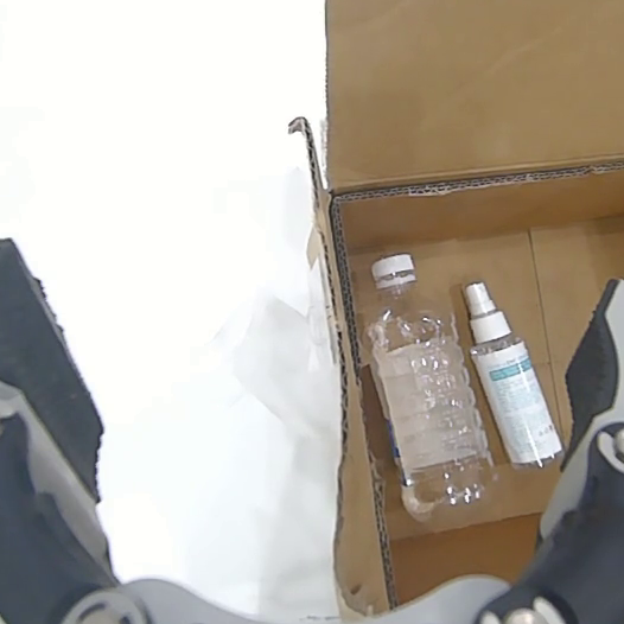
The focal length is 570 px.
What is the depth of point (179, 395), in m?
0.426
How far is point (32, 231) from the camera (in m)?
0.434
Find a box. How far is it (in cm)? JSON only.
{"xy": [549, 114], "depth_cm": 28.2}
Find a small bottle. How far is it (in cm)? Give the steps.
Position in the image: (502, 362)
Endpoints: (473, 282), (540, 465)
Size in pixels = √((540 − 473)² + (465 − 282)²) = 195 px
True size ≈ 13.9 cm
Distance from the camera = focal length × true size ÷ size in pixels = 570 × 13.9 ÷ 195 = 40.6 cm
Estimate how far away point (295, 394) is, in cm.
43.4
